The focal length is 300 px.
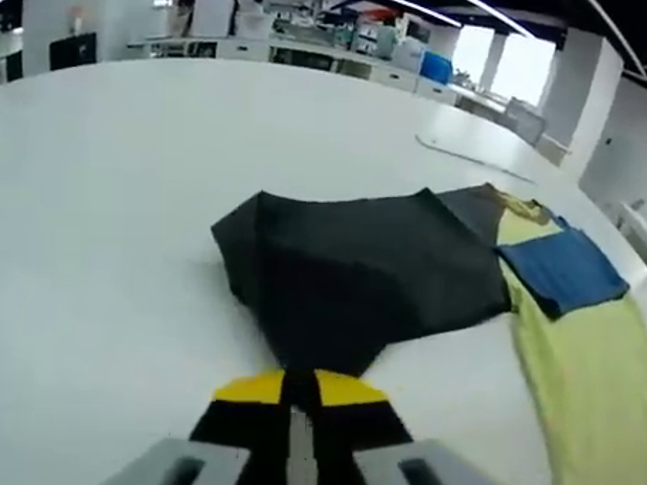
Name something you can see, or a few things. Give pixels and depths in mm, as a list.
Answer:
- white table [44, 197]: 169 mm
- dark sleeve [363, 277]: 172 mm

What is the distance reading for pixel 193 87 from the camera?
1.550ft

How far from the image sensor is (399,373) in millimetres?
139

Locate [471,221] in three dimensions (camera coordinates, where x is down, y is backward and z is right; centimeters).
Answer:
(-2.1, -27.2, 14.8)

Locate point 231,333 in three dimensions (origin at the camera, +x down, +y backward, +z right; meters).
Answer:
(0.044, -0.135, -0.044)

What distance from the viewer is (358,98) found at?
620mm

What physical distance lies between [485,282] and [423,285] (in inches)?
2.33

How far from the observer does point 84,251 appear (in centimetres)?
14.5

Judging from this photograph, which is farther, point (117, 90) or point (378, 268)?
point (117, 90)

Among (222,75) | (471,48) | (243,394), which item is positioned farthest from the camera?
(471,48)

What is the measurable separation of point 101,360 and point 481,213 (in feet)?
1.134

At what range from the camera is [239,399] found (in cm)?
8.1

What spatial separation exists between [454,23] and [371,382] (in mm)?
7992

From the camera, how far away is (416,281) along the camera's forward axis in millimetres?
188

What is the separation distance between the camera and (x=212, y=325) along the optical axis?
0.136 meters

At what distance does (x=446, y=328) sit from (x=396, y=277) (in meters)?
0.045

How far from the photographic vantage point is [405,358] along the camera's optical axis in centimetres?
14.7

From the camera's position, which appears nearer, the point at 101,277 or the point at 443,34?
the point at 101,277
